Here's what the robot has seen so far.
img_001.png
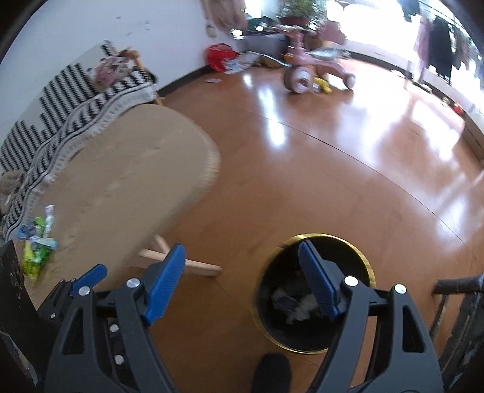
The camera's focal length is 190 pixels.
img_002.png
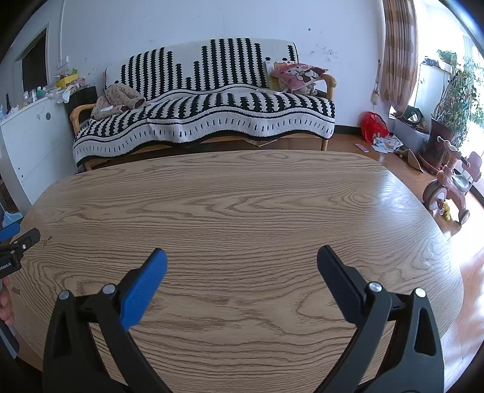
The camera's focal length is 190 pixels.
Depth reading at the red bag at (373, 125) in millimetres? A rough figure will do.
1577 mm
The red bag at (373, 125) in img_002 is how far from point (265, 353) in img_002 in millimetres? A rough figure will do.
2256 mm
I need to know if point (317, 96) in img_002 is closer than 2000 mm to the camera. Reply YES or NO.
YES
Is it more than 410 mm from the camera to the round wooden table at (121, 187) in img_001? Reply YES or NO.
NO
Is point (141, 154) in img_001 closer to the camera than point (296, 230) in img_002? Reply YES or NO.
NO
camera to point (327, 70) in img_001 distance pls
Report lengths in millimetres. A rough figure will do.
1134 mm
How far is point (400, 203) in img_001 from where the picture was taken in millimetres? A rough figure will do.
592 mm
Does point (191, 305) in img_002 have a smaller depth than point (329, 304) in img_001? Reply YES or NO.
NO
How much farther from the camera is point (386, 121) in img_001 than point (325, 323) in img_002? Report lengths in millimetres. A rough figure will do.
742 mm
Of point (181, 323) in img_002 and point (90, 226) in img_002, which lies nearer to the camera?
Point (181, 323) in img_002
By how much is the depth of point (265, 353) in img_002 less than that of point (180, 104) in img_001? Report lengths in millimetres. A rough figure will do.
1286 mm
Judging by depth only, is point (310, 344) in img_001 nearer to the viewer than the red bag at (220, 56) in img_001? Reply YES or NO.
YES
